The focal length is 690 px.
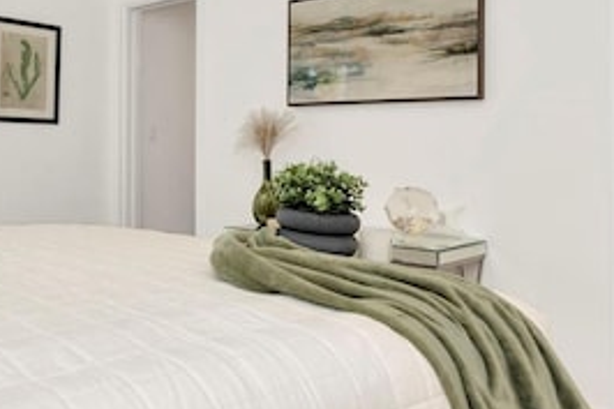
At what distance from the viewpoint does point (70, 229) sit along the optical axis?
244 cm

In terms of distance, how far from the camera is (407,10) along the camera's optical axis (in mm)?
3147

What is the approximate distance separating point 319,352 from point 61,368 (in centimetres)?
38

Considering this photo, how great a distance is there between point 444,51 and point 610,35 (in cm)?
71

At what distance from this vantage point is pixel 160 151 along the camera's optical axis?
5.05m

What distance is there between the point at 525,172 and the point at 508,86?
1.20 feet

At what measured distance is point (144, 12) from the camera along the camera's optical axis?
476 cm

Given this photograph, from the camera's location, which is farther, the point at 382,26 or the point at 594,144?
the point at 382,26

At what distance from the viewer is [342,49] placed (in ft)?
11.2

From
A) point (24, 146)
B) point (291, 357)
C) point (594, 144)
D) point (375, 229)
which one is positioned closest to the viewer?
point (291, 357)

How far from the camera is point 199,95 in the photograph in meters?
4.18

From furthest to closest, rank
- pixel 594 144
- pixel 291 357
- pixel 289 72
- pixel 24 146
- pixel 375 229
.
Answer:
pixel 24 146 > pixel 289 72 > pixel 375 229 > pixel 594 144 > pixel 291 357

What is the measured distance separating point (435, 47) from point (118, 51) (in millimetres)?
2533

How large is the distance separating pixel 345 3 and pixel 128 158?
2089mm

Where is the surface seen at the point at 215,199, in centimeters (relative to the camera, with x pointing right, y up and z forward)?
(-55, 4, 411)

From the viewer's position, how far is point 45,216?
4.49m

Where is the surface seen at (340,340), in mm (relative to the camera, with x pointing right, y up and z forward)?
(54, -215, 1127)

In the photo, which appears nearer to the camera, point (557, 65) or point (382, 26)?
point (557, 65)

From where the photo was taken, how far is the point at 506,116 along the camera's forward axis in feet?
9.39

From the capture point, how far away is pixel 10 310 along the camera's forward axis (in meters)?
1.24

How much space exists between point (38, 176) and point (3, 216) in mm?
339

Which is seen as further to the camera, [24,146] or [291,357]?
[24,146]

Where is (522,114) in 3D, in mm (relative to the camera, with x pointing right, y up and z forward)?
(890, 379, 2817)
